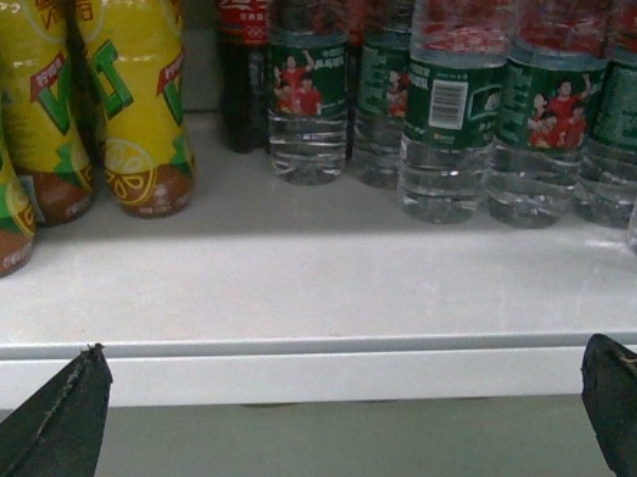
the camera and the surface at [353, 328] more than 10 centimeters apart? (Y/N)
Y
What's the z-distance of the surface at [282, 138] from the camera? Use a full sentence.
The distance between the lens and the surface at [282, 138] is 47.2 centimeters.
Camera-wise, the surface at [108, 140] or the surface at [463, 457], which is closer? Use a full sentence.
Looking at the surface at [108, 140] and the surface at [463, 457], what sits nearer the lens is the surface at [108, 140].
